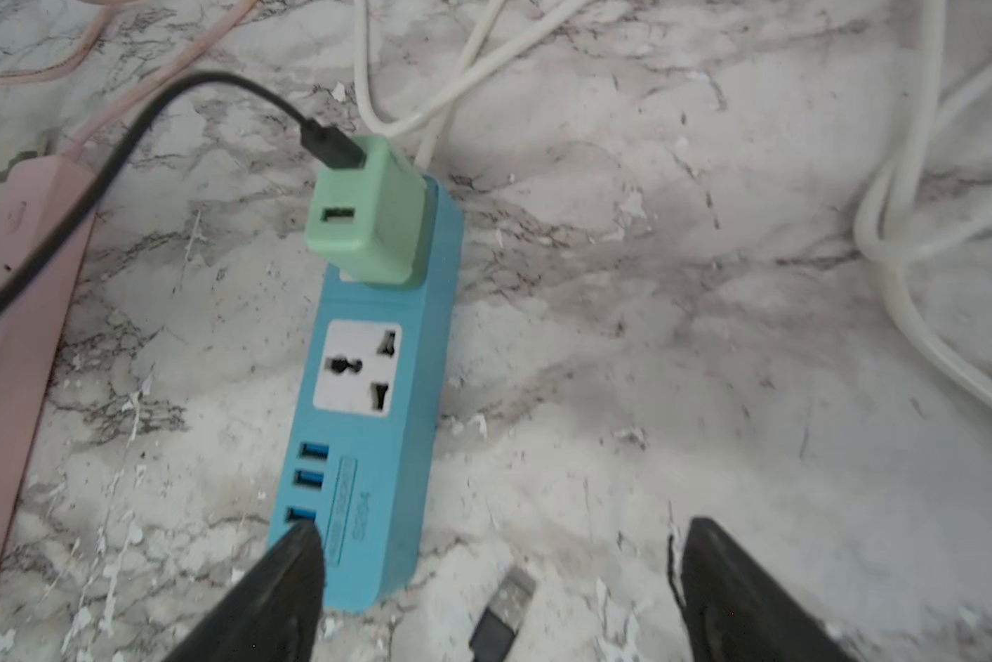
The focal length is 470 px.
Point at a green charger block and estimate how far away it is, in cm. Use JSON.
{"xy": [367, 210], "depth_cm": 15.4}
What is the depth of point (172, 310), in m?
0.257
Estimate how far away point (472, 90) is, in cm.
25.1
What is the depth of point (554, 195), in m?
0.221
